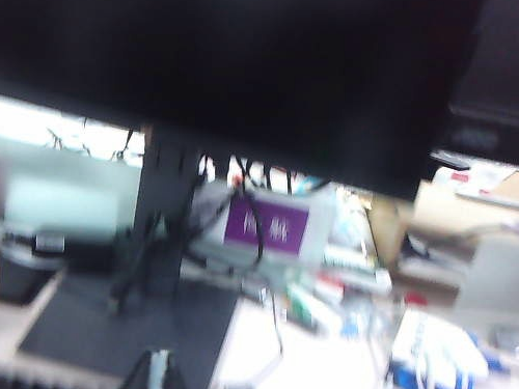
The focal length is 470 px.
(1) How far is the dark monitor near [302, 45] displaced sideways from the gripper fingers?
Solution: Right: 0.094 m.
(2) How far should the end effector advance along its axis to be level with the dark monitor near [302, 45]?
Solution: 0.359 m.
